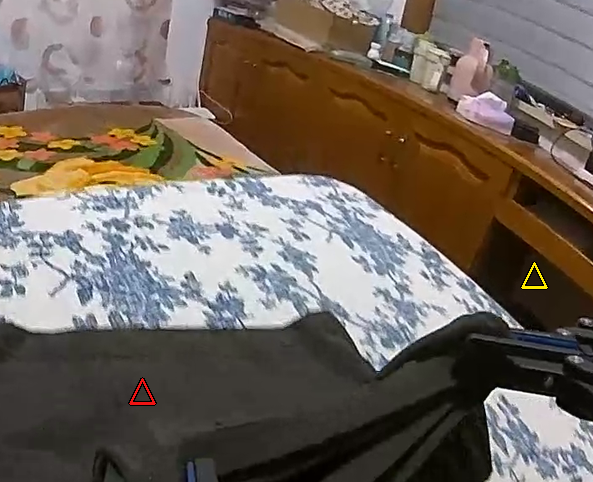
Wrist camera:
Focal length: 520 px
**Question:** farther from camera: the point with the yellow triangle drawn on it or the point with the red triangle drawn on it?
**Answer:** The point with the yellow triangle drawn on it.

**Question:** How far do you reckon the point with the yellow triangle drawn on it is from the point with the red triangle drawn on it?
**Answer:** 4.9 feet.

